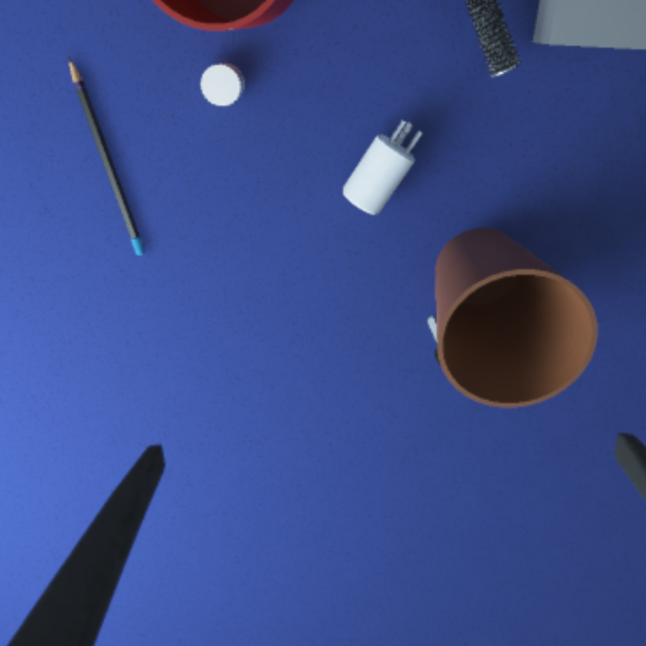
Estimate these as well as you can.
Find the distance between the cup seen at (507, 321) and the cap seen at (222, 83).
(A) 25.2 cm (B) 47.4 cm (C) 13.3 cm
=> (A)
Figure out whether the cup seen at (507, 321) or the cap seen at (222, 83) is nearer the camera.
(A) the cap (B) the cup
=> (A)
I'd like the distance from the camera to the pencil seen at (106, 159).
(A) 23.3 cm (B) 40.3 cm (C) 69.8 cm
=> (B)
